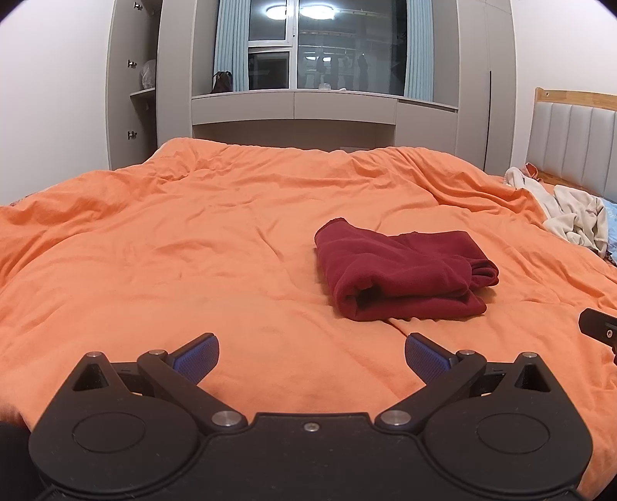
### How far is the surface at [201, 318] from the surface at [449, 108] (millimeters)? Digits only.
2124

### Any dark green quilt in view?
no

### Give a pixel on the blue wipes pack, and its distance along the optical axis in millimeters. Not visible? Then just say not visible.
not visible

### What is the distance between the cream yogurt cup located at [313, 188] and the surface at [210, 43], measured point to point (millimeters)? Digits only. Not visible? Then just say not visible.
not visible

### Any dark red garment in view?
yes

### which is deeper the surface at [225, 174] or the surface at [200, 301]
surface at [225, 174]

